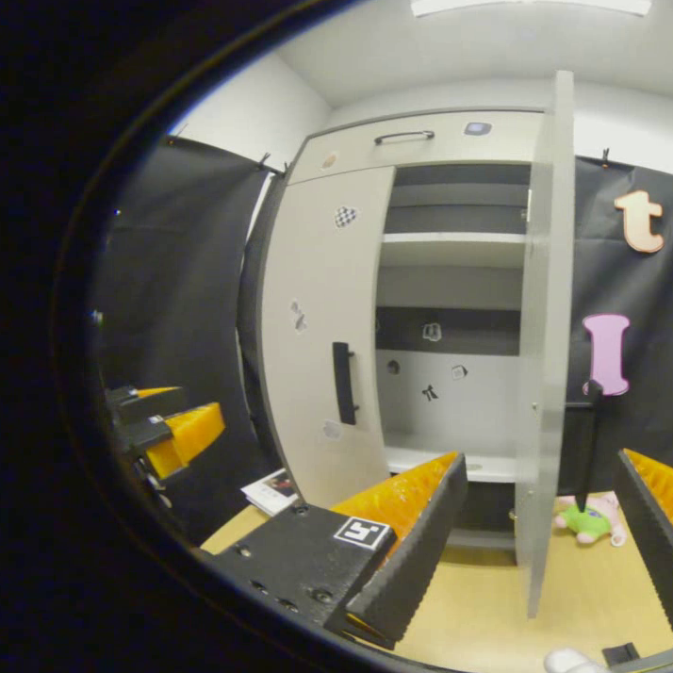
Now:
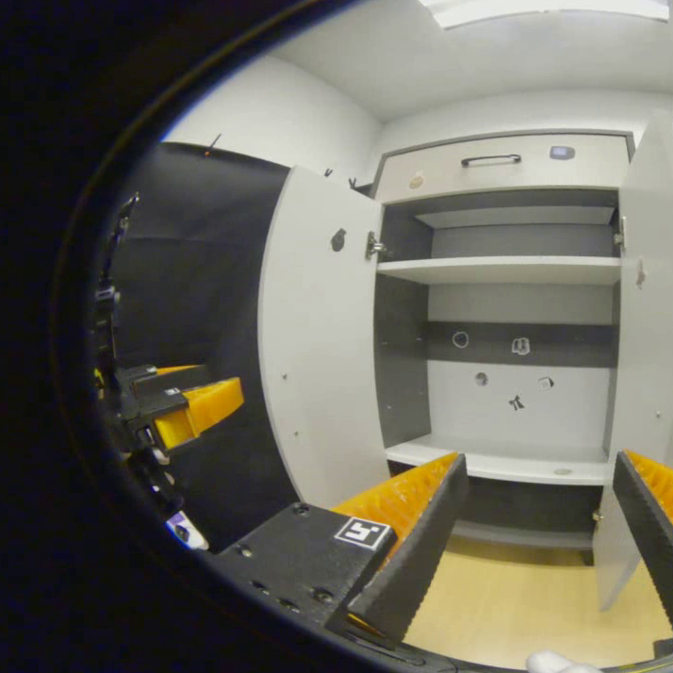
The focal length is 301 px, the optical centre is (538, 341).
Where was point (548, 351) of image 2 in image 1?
[460, 337]
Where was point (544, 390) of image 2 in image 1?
[457, 379]
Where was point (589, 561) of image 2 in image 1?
[514, 561]
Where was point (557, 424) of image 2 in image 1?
[472, 416]
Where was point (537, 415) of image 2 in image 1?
[451, 406]
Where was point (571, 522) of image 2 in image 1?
[491, 520]
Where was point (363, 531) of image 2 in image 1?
on the gripper
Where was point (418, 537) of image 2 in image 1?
on the gripper
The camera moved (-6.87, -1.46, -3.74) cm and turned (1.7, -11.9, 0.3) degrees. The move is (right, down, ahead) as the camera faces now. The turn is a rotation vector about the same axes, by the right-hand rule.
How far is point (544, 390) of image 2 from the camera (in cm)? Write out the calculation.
In image 1: (457, 379)
Lens distortion: too large to triangulate
Depth by eye ≈ 85.9 cm
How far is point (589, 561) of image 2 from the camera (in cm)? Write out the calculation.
In image 1: (514, 561)
Lens distortion: too large to triangulate
Depth by eye ≈ 59.8 cm
